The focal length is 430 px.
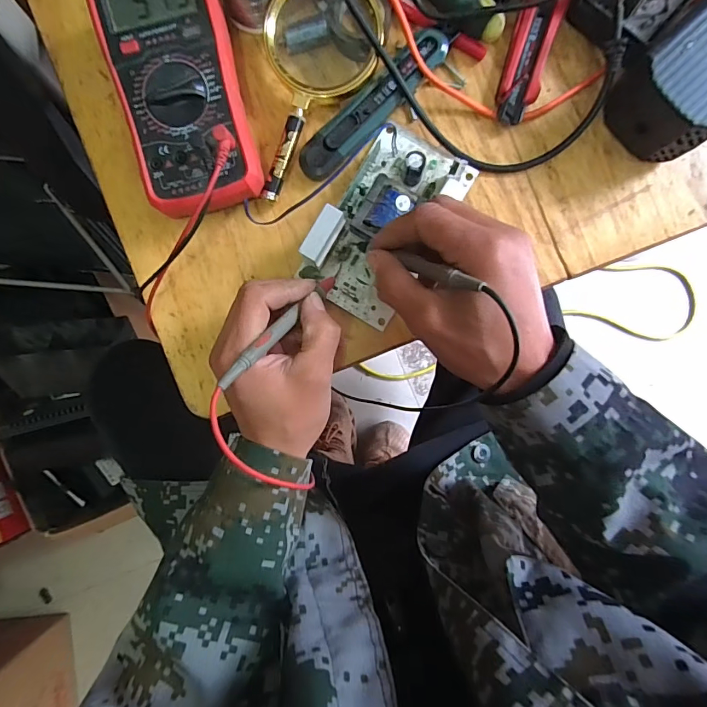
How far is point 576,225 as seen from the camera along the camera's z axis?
345mm

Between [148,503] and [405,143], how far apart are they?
0.428 meters

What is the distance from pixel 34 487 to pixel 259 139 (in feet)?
2.268

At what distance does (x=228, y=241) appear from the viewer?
0.355 metres

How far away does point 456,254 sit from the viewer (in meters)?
0.240

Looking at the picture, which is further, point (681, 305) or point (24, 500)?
point (681, 305)

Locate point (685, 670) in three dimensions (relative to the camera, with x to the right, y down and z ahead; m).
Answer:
(0.153, 0.147, 0.198)

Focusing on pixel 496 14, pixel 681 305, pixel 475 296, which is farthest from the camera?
pixel 681 305

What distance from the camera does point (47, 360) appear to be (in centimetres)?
60.2

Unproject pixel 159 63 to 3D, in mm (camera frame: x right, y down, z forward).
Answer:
(-140, -210, 310)

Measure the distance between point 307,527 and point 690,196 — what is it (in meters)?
0.408

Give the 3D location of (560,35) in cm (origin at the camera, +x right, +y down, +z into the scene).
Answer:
(16.8, -25.8, 34.8)

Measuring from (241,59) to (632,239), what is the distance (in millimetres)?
350

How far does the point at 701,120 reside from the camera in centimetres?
28.5

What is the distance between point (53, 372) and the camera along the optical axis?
61.0 centimetres

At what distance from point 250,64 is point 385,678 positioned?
17.71 inches

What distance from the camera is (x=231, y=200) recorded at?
32.6 centimetres

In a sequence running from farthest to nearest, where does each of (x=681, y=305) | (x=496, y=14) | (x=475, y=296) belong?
(x=681, y=305)
(x=496, y=14)
(x=475, y=296)

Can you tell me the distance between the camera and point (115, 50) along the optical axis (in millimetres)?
309

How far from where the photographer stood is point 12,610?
0.898 m

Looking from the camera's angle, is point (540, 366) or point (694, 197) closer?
point (540, 366)

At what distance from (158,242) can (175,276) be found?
0.104ft

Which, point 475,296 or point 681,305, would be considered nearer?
point 475,296
